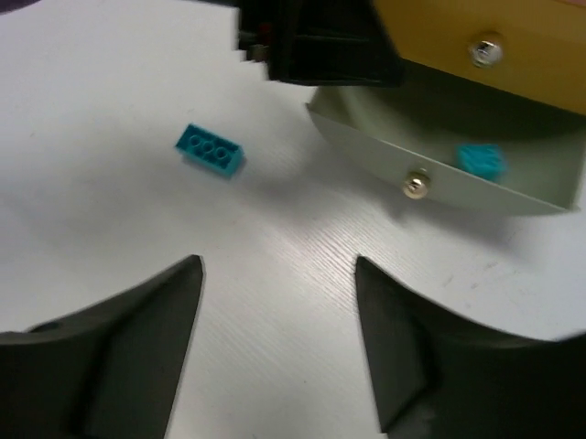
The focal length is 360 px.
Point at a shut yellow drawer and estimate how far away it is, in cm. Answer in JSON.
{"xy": [476, 37], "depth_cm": 24.6}
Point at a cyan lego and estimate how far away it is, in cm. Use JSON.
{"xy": [482, 159], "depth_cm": 30.4}
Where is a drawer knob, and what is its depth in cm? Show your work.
Position in the image: (416, 185)
Edge pixels: (412, 197), (420, 172)
Size in the image = sqrt((420 - 412)^2 + (197 - 172)^2) = 26 px
Physical size ≈ 2.2 cm
Distance from the camera = focal length * physical size / size in the image = 360 * 2.2 / 26 = 30.5 cm
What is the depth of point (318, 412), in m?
0.319
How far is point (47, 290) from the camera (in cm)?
36.5
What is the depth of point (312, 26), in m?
0.185
